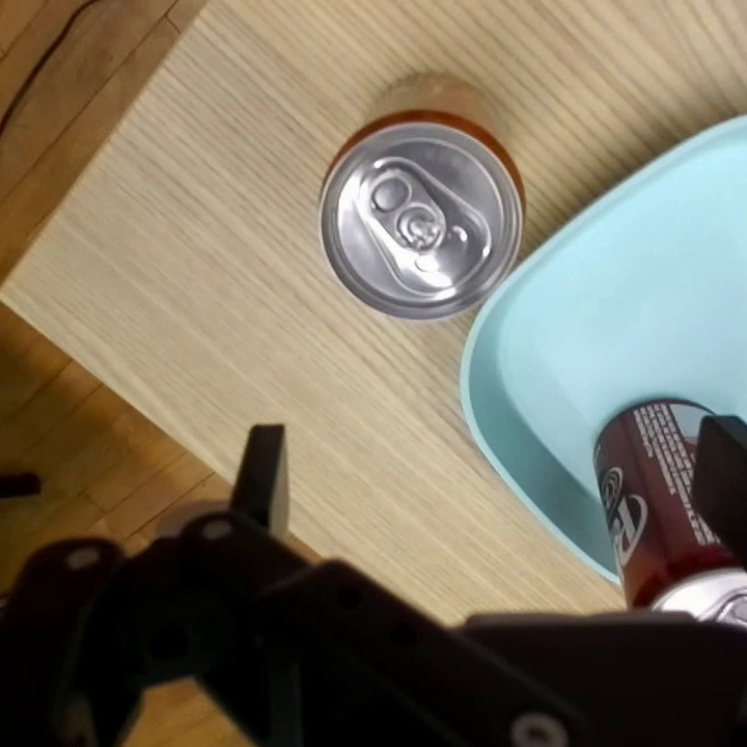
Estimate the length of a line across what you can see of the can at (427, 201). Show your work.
Real span ≈ 5.2 cm
Opposite edges: (349, 139), (510, 268)
Span in pixels = √((510 - 349)² + (268 - 139)²) = 206 px
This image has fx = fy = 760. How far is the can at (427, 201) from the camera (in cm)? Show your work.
Distance = focal length · real span / span in pixels = 760 · 5.2 / 206 = 19.2 cm
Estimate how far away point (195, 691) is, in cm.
149.9
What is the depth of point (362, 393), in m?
0.337
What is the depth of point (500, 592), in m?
0.371
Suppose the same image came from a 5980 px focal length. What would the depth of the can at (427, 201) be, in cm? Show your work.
Distance = focal length · real span / span in pixels = 5980 · 5.2 / 206 = 151.0 cm
